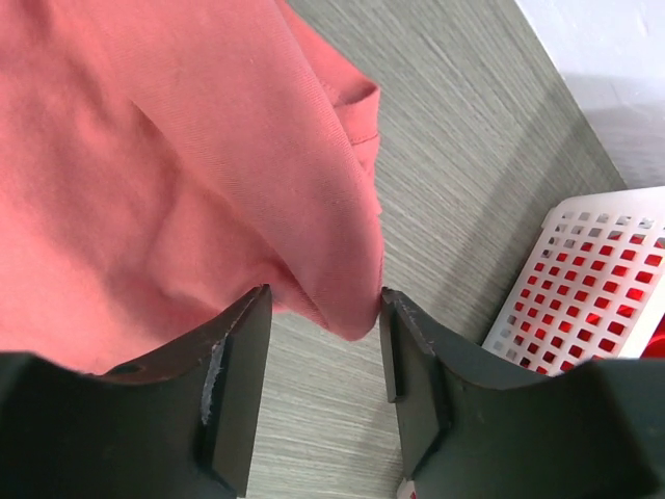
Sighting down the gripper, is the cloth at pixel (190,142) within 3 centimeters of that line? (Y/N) N.
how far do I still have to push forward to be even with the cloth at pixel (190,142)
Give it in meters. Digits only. 0.034
